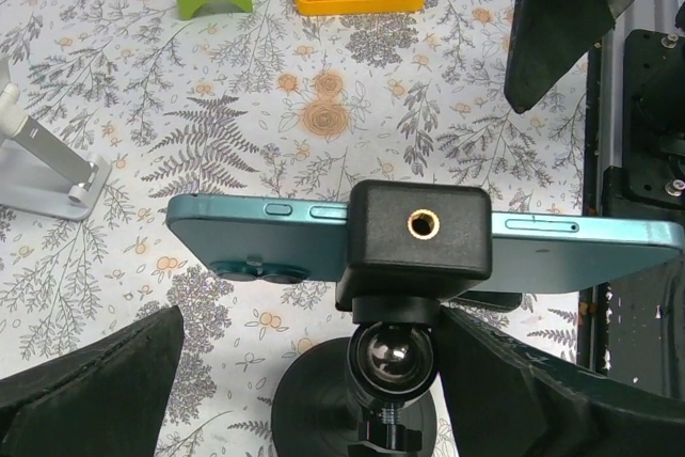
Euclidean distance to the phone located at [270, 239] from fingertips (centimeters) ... 3.1
